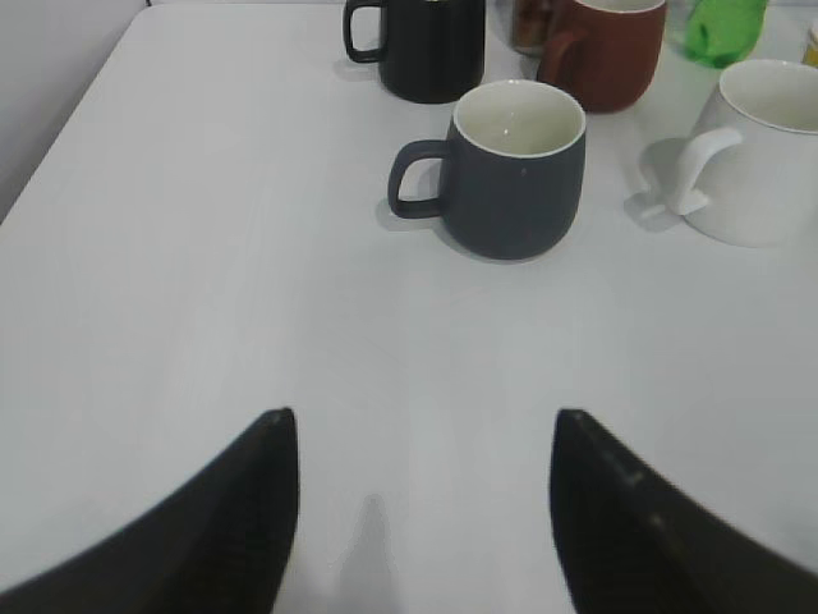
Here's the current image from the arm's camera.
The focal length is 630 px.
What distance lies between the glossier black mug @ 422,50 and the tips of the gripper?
42.9cm
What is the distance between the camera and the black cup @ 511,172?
35.0cm
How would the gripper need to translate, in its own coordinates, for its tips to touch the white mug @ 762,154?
Right 19.8cm, up 1.6cm, forward 26.9cm
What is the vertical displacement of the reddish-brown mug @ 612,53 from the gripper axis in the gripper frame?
Up 6.8cm
